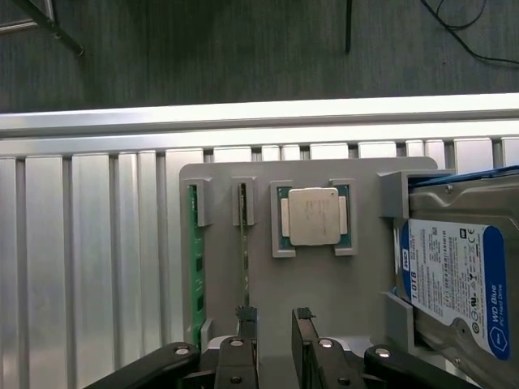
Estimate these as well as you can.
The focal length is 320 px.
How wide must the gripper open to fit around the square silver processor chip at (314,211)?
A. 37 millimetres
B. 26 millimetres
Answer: A. 37 millimetres
